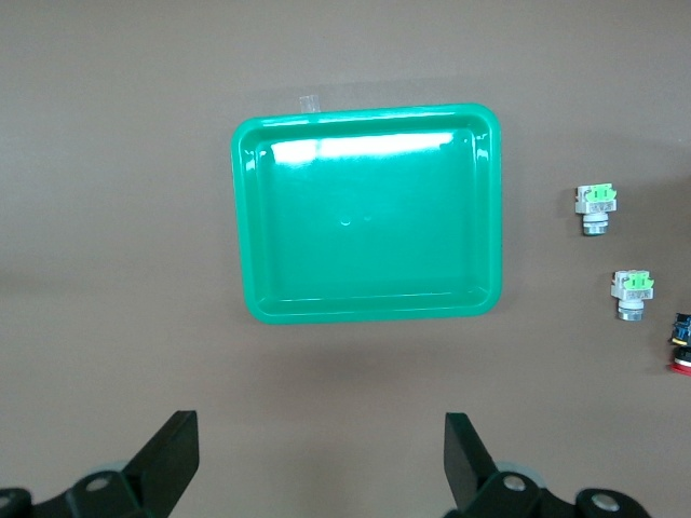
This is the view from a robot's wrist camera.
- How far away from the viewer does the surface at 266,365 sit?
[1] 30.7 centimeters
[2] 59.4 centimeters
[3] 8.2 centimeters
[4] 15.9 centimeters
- [2]
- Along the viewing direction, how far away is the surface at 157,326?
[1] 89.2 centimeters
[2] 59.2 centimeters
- [2]
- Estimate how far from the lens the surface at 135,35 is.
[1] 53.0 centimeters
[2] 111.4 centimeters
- [1]
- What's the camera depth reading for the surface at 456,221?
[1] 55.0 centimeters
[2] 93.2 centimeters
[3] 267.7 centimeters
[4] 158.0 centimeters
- [1]
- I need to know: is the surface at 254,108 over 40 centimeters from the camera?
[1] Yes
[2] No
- [1]
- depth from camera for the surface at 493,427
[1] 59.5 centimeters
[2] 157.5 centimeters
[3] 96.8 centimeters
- [1]
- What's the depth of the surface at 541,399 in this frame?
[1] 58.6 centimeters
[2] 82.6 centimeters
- [1]
